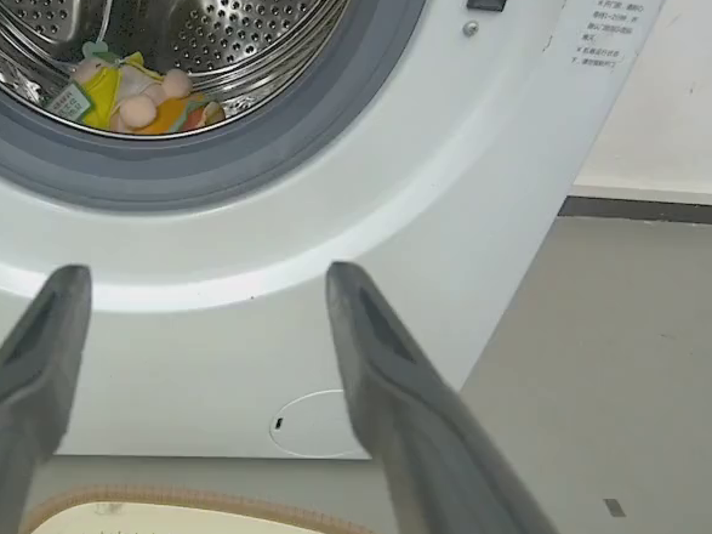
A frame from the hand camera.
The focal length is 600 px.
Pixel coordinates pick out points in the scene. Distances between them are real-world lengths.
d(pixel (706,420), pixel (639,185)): 47.0 centimetres.
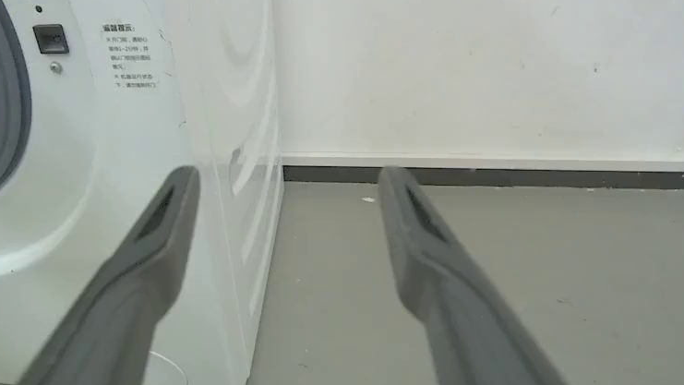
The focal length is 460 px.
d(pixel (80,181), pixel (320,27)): 53.8 centimetres.
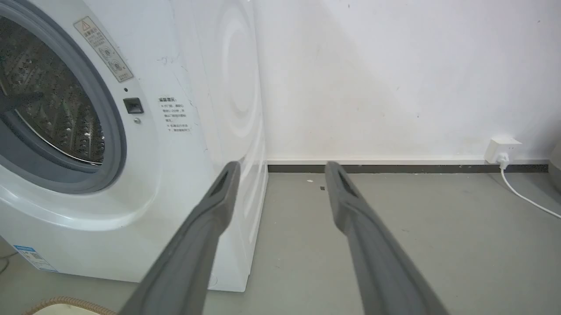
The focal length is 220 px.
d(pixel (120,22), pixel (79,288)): 70.8 centimetres.
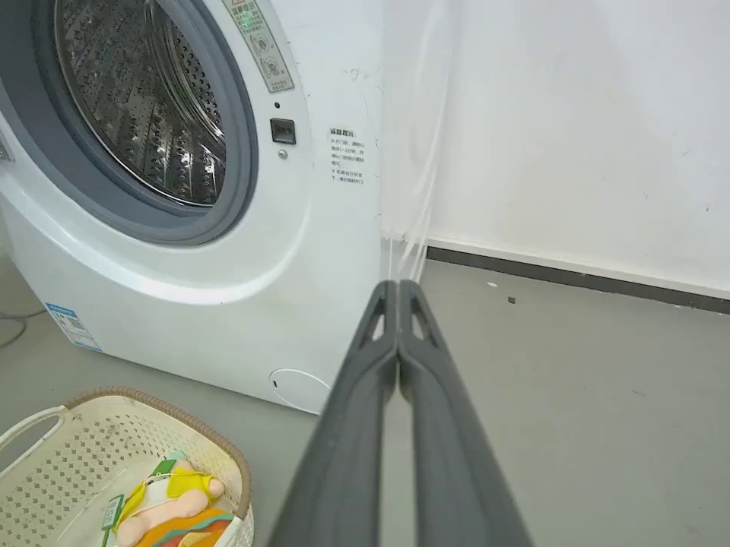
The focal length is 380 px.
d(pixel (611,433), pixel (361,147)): 64.1 centimetres.
